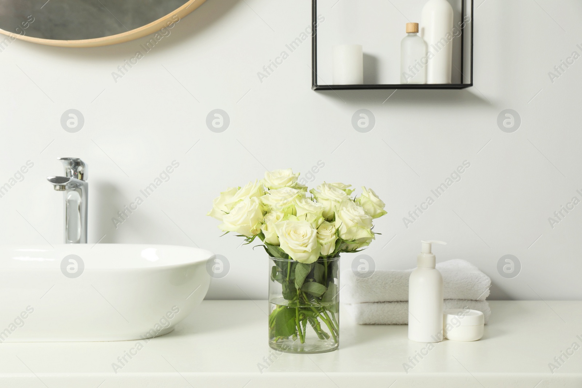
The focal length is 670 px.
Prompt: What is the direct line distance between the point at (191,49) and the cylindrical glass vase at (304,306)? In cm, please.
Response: ~59.7 cm

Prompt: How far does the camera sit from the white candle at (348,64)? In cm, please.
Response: ~127.1 cm

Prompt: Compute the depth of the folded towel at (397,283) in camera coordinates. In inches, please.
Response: ~44.4 in

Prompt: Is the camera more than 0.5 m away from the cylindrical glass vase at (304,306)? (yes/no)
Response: yes

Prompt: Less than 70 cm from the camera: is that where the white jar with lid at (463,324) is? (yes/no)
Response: no

